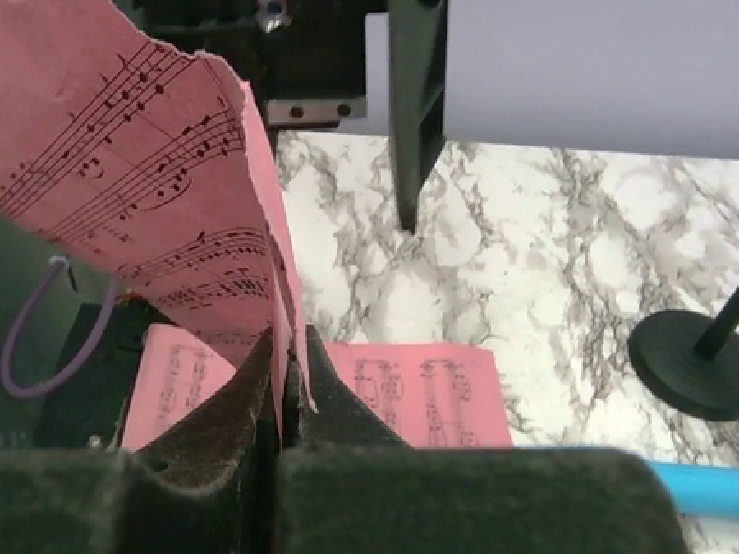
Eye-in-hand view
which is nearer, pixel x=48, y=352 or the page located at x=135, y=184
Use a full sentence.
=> From the camera's viewpoint, the closer of pixel x=48, y=352 and the page located at x=135, y=184 is the page located at x=135, y=184.
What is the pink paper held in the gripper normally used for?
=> It is sheet music, used for reading the notes when playing or singing.
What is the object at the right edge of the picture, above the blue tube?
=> A round black base with a rod
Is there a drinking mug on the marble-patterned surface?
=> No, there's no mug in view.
